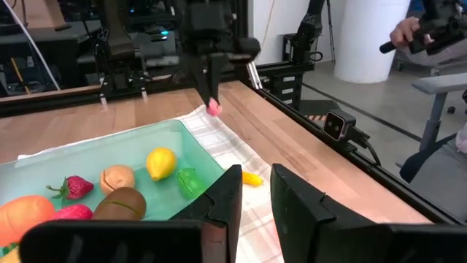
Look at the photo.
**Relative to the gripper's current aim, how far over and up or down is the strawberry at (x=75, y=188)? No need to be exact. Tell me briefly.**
About 9 inches to the left and 5 inches down.

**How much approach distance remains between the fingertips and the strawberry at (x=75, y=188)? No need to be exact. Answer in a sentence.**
That'd be 7 inches.

